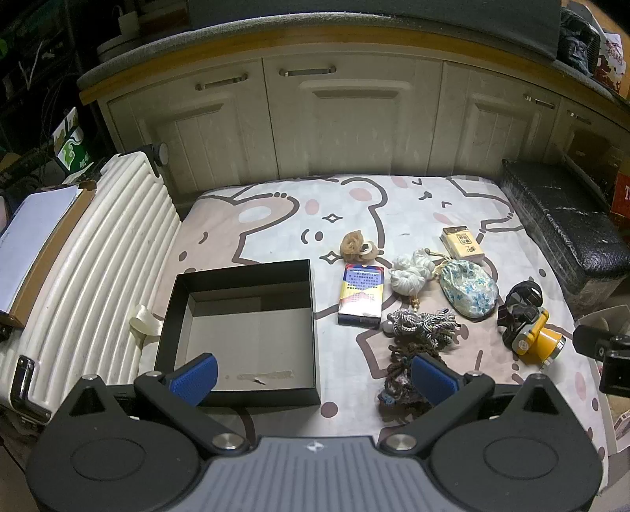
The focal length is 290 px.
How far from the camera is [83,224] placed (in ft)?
0.961

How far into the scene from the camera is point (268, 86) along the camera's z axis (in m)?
0.470

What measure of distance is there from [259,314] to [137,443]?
370mm

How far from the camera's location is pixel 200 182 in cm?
66.4

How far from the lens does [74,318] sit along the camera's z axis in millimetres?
257

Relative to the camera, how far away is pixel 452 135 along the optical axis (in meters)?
0.496

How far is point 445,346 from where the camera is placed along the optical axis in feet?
1.207

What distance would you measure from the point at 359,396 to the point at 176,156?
0.643m

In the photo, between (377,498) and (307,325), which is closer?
(377,498)

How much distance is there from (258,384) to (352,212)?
13.96 inches

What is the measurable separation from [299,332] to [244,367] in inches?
3.45

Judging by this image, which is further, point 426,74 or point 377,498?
point 426,74

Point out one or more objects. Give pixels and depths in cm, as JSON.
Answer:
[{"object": "white suitcase", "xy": [98, 268], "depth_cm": 29.8}, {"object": "black box", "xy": [243, 327], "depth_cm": 41.0}]

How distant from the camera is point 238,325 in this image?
1.352 ft

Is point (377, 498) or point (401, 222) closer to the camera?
point (377, 498)

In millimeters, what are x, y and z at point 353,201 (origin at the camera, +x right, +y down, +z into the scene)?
(84, -162, 568)

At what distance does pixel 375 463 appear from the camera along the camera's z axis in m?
0.052

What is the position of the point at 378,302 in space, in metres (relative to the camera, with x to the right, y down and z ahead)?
(0.097, 0.029, 0.415)
